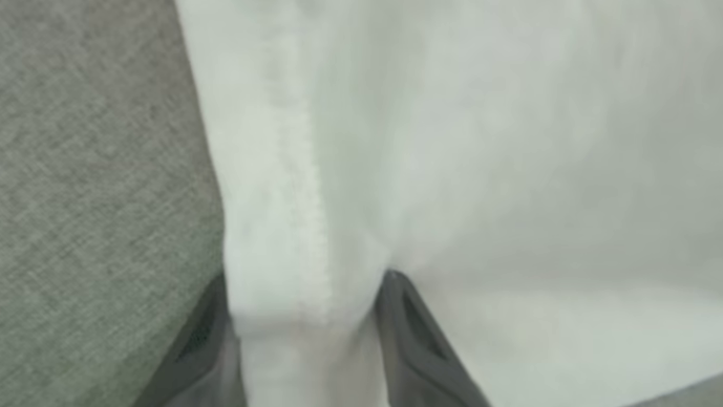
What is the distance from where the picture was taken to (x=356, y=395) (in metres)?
0.10

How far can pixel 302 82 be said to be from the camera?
3.53 inches

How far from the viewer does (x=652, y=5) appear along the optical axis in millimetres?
105

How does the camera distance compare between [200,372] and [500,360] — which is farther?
[500,360]

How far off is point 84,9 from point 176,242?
4.1cm

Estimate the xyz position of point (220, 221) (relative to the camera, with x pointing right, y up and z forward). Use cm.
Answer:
(-2.5, -0.3, 8.8)

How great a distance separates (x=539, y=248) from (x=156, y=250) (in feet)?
0.23

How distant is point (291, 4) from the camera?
88 mm

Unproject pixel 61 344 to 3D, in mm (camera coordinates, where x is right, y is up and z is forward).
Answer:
(-53, -25, 83)

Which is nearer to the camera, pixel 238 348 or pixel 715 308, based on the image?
pixel 238 348

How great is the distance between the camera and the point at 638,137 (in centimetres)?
10.5

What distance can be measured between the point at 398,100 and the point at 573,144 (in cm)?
3.4

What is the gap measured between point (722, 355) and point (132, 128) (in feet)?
0.42

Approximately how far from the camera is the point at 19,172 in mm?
79

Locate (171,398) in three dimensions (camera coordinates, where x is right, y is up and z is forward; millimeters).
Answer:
(-27, -28, 69)

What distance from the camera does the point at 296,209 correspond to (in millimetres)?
90

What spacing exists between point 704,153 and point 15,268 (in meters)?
0.13

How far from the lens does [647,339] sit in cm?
11.1

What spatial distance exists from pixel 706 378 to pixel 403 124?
0.09 m

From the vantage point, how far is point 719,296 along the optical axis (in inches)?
4.46
